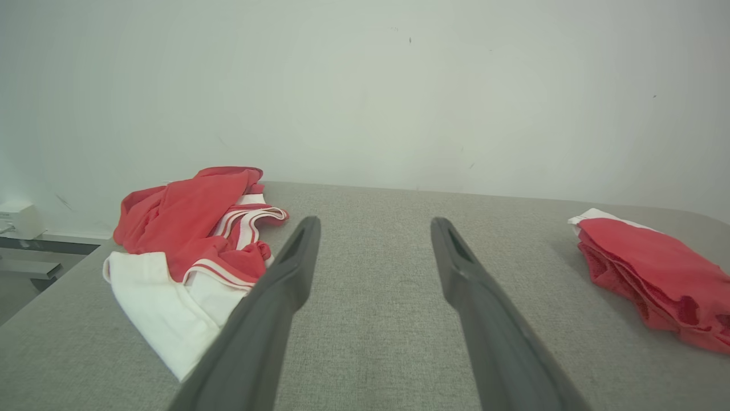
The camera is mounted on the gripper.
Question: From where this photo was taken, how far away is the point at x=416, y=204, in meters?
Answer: 0.428m, roughly.

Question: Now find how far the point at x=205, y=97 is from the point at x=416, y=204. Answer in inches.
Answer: Somewhere around 20.4in.

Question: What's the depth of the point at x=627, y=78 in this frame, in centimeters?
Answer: That's 58.4cm.

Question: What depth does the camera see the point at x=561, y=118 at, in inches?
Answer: Depth: 24.4in.

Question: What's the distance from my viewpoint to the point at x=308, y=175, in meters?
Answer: 0.677m from the camera.

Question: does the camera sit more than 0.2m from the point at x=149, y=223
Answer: Yes

